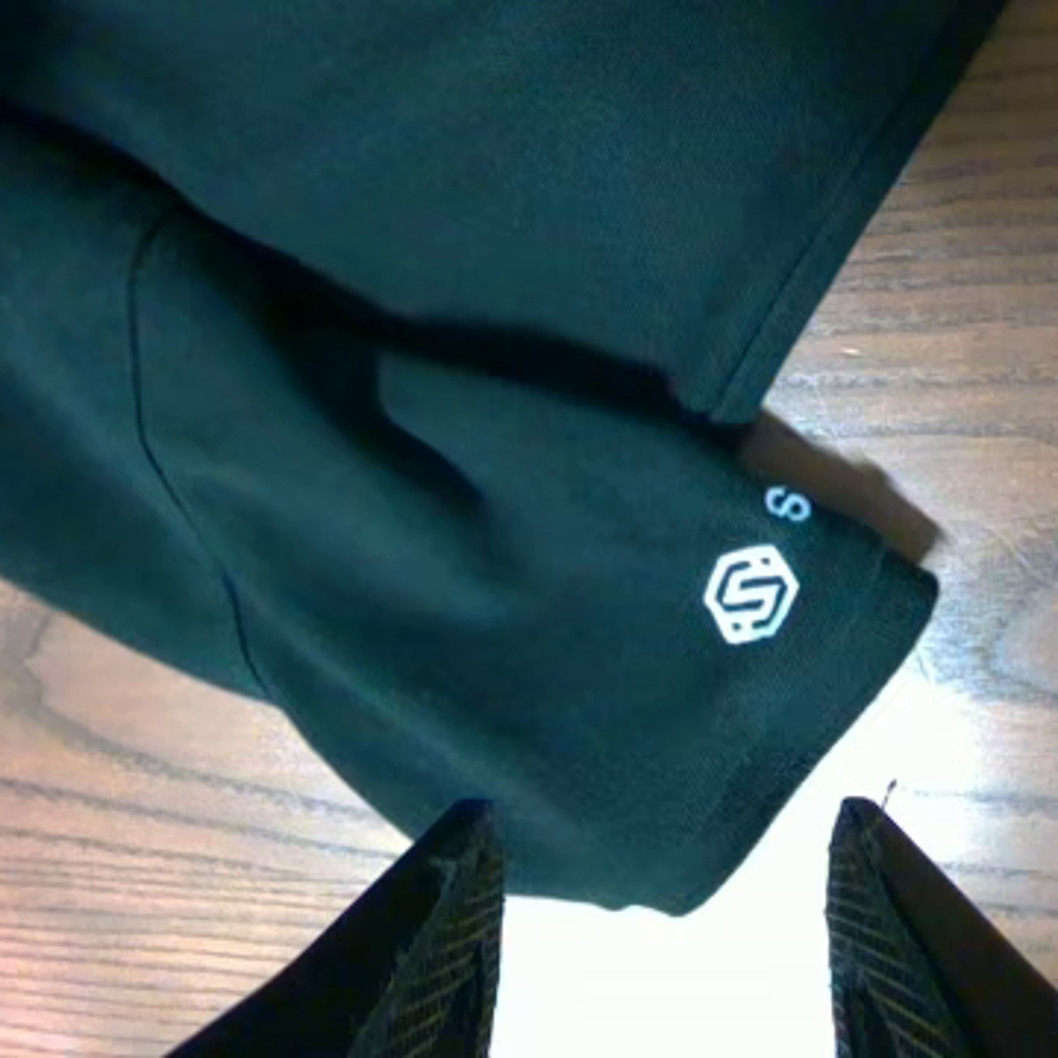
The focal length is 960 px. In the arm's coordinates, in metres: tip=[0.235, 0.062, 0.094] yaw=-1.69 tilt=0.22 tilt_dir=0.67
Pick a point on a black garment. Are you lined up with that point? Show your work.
Black garment: at (318, 451)
Where the gripper would land: (748, 573)
Gap right in the picture: about -0.085 m
Gap up in the picture: about 0.022 m
Picture right, in the arm's axes = (cos(yaw), sin(yaw)) = (cos(-1.69), sin(-1.69)) = (-0.119, -0.993)
Picture up, in the arm's axes = (-sin(yaw), cos(yaw)) = (0.993, -0.119)
Move = gap right * picture right + gap up * picture up = -0.085 * (-0.119, -0.993) + 0.022 * (0.993, -0.119) = (0.032, 0.082) m
Goal = tip + move = (0.235, 0.062) + (0.032, 0.082) = (0.267, 0.144) m
Distance to move = sqrt(0.032^2 + 0.082^2) = 0.088 m
Lined up (within 0.02 m)? 0.088 >= 0.02, so no
